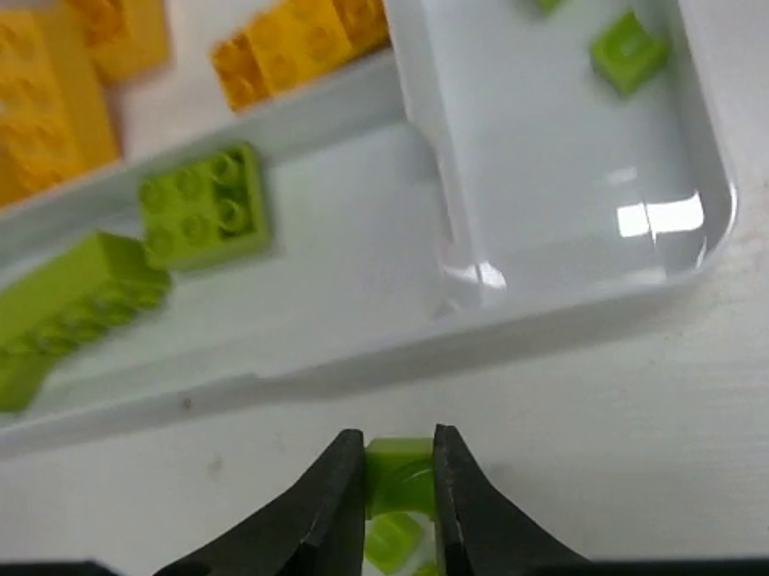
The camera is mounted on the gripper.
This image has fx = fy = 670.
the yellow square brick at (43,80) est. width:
1.3 inches.
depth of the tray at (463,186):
8.5 inches.
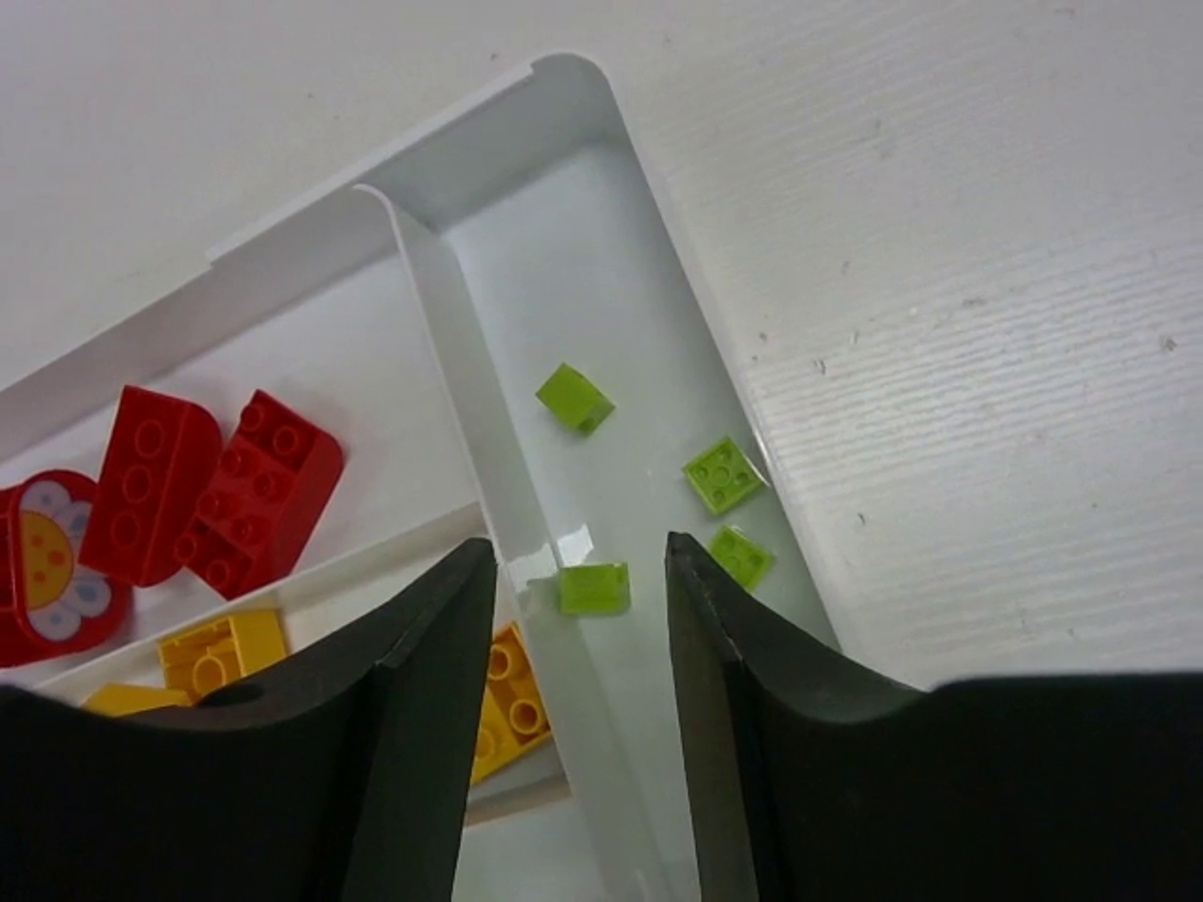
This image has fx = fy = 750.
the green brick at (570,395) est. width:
0.6 inches.
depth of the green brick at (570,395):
8.4 inches.
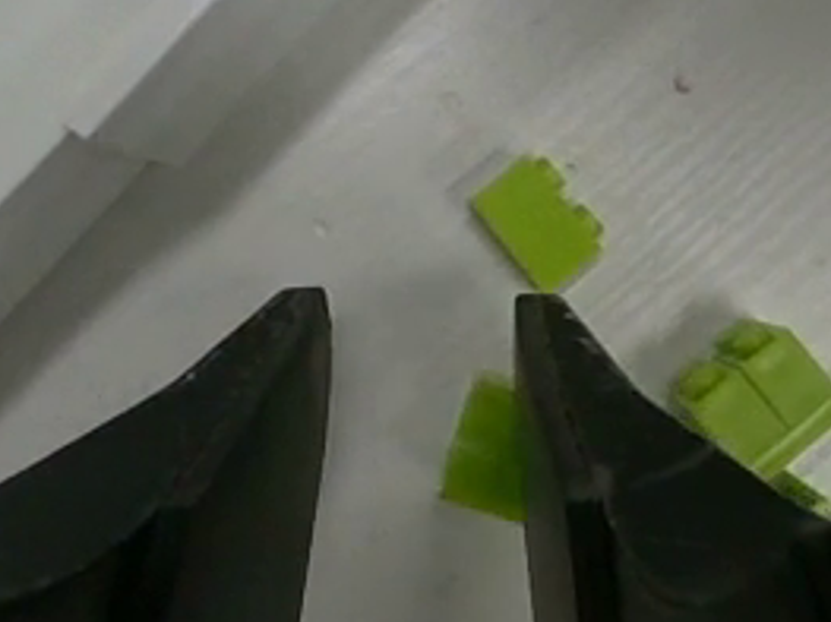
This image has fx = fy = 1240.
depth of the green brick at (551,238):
6.3 inches.
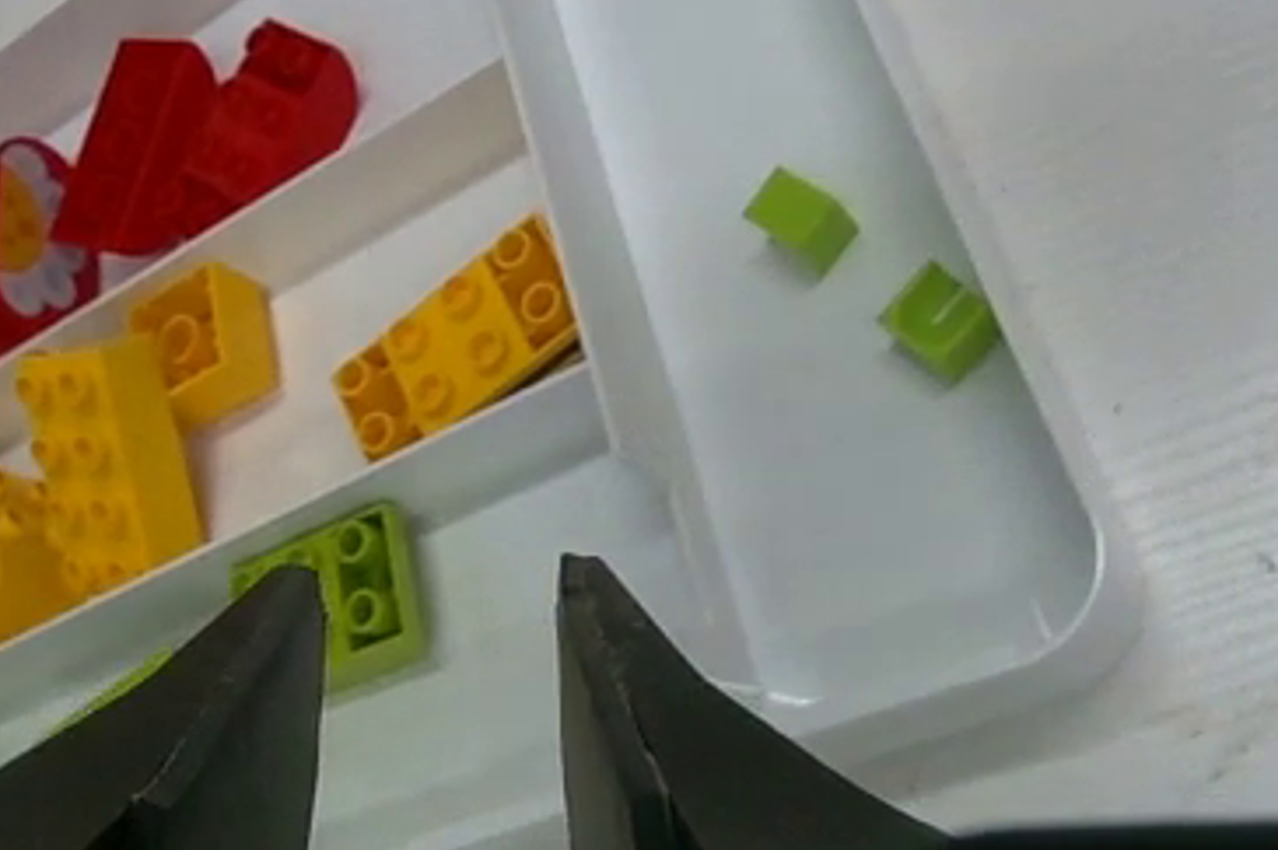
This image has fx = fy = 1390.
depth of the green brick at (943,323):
10.6 inches.
